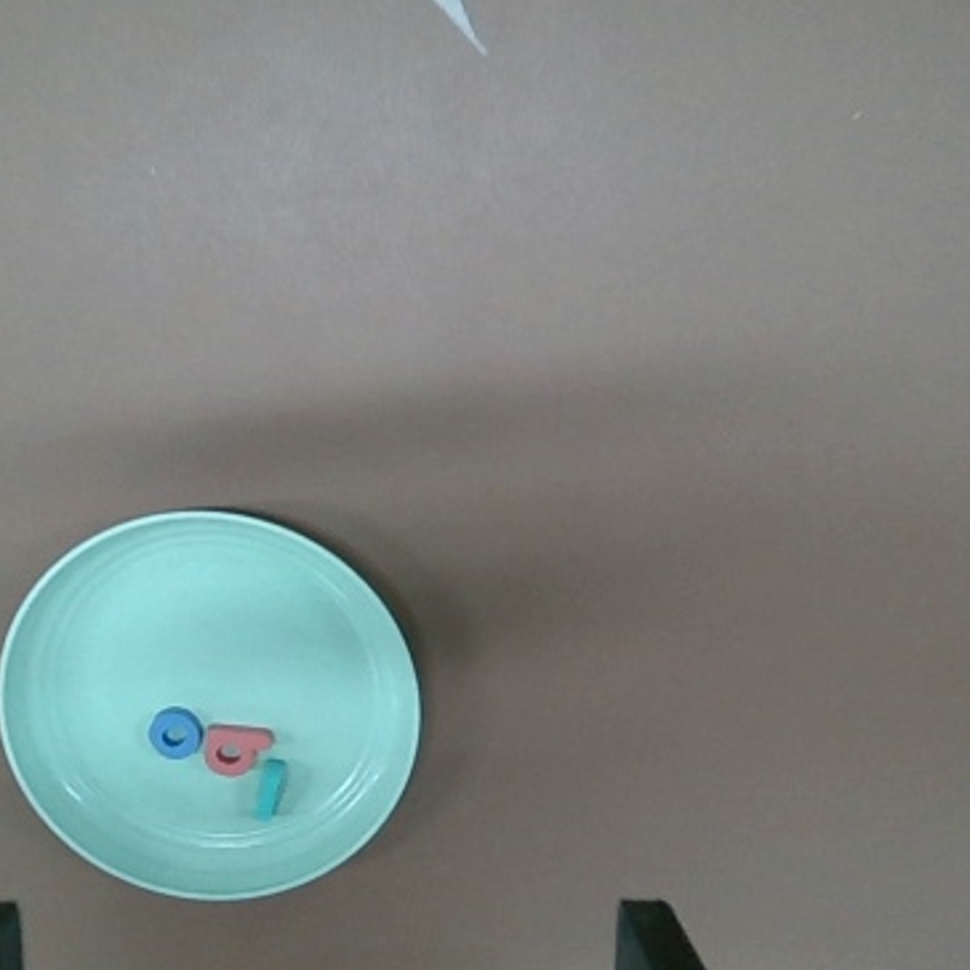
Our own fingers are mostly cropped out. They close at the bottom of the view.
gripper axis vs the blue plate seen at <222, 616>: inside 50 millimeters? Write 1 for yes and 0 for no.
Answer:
0
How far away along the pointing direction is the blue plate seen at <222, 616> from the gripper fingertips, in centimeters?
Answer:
33.1
